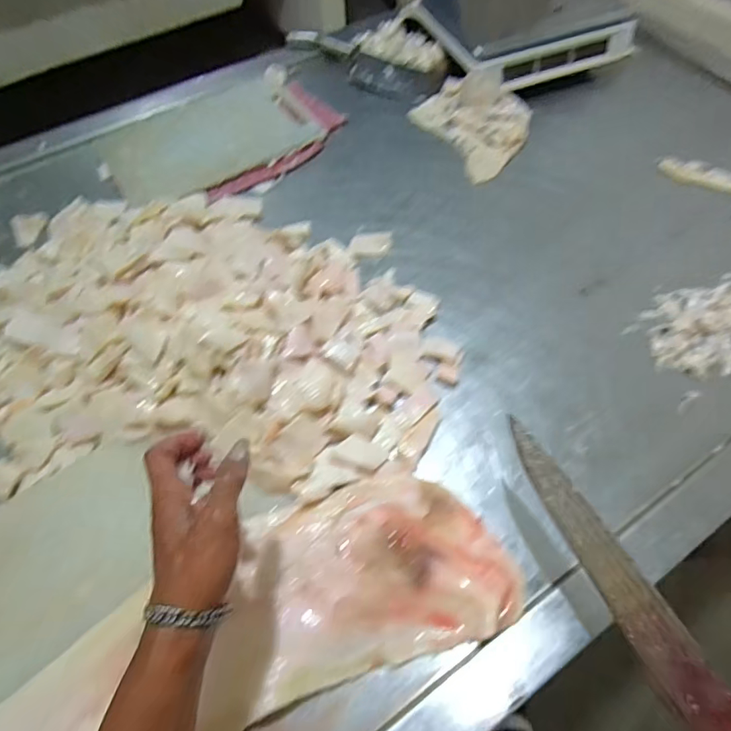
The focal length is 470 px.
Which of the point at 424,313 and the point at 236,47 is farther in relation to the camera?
the point at 236,47

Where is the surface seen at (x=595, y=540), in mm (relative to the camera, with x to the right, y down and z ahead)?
(190, 144, 386)

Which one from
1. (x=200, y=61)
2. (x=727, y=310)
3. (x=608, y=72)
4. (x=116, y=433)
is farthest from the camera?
(x=200, y=61)

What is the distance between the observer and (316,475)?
1.634ft

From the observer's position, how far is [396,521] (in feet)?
1.569

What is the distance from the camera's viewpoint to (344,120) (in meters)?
0.819

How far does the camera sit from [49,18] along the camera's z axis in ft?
4.758

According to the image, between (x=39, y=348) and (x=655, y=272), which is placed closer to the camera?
(x=39, y=348)

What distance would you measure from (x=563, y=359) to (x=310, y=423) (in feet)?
1.067

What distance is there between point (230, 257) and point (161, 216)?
12.9 centimetres

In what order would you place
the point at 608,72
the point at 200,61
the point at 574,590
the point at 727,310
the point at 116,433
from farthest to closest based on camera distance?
1. the point at 200,61
2. the point at 608,72
3. the point at 727,310
4. the point at 116,433
5. the point at 574,590

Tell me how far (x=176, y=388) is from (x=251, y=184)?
1.253 ft

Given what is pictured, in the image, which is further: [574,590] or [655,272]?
[655,272]

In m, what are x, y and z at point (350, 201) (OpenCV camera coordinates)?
(-0.023, -0.258, 0.745)

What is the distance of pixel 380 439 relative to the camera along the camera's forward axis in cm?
52.9

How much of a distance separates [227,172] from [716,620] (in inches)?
57.72

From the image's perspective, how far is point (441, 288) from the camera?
25.44 inches

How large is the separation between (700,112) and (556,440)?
0.747 m

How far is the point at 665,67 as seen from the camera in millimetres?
902

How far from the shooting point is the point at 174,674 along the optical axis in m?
0.286

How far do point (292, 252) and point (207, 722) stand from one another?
1.670 ft

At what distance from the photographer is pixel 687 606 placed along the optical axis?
3.825 ft

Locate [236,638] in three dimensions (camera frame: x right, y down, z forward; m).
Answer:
(-0.117, 0.247, 0.433)
